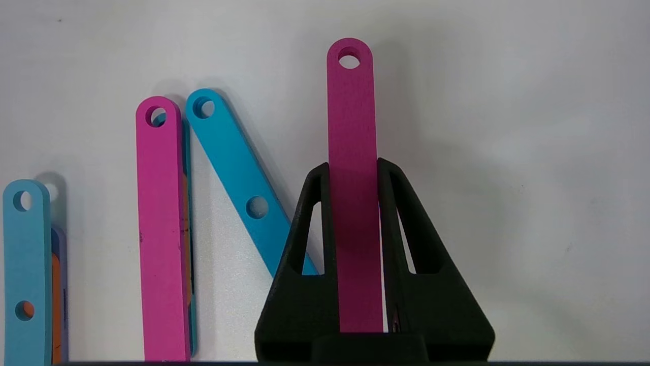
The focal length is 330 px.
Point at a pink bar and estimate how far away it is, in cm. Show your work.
Position in the image: (159, 146)
Edge pixels: (139, 229), (184, 228)
Size in pixels = √((184 − 139)² + (229 − 228)²) = 45 px
Actual size ≈ 2.0 cm
Depth = focal length × actual size / size in pixels = 330 × 2.0 / 45 = 14.7 cm
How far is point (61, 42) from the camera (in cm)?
16.1
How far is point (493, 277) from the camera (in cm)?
14.1
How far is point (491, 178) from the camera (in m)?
0.142
